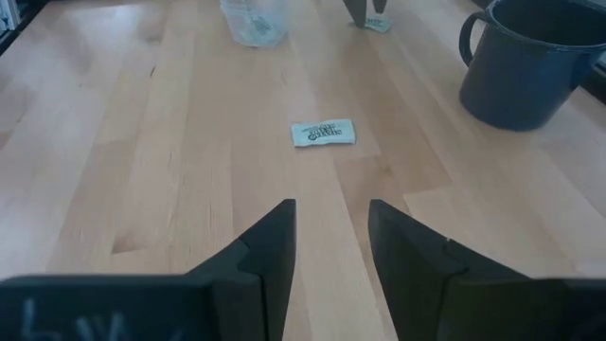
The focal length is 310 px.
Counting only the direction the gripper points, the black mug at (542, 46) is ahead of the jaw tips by 16 centimeters.
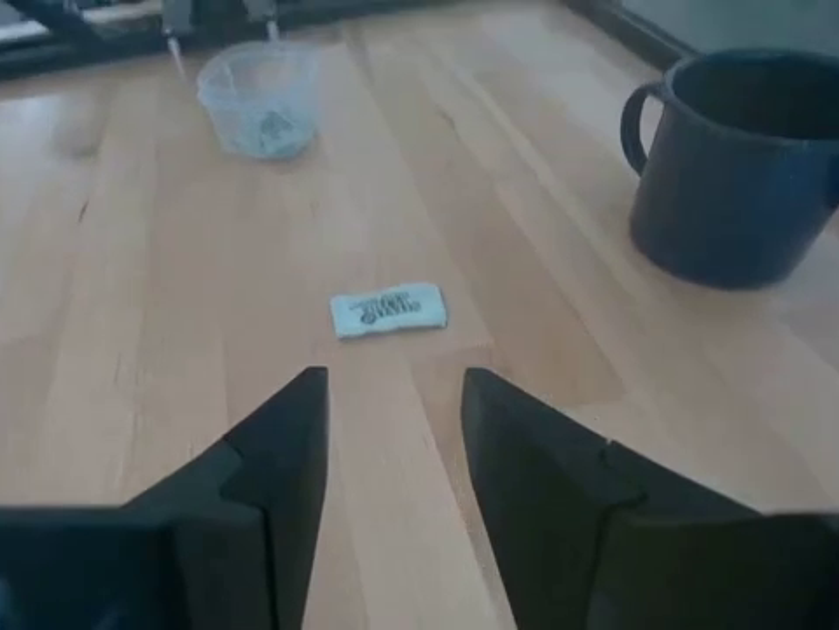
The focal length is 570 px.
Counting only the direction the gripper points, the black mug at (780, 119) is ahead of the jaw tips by 23 centimeters.
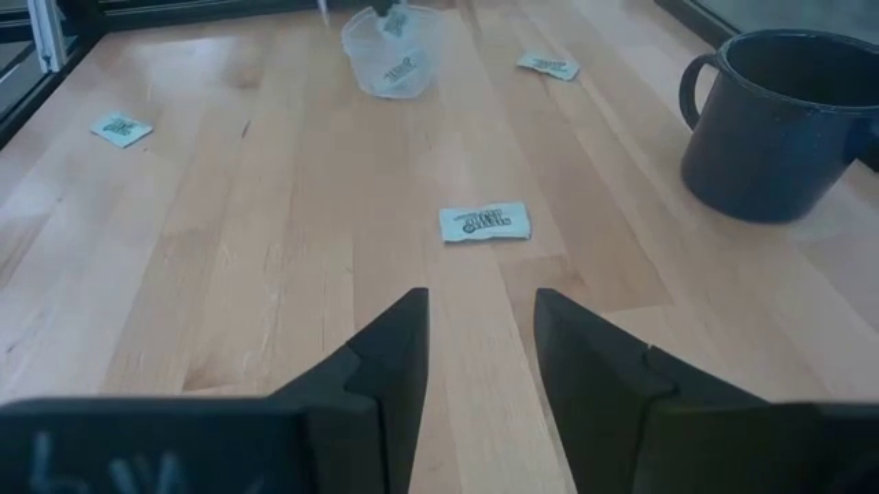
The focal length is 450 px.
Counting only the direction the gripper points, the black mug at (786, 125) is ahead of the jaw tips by 16 centimeters.
